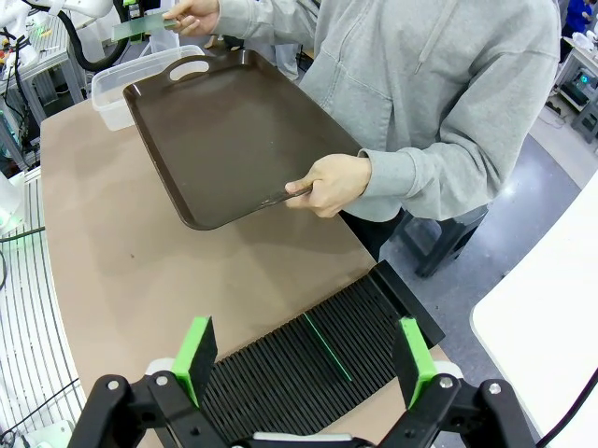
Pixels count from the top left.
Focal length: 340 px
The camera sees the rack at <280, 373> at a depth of 19.7 inches.
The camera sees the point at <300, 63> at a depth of 93.4 inches.
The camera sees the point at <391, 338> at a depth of 21.5 inches.
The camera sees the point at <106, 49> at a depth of 98.0 inches.
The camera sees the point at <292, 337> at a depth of 21.0 inches.
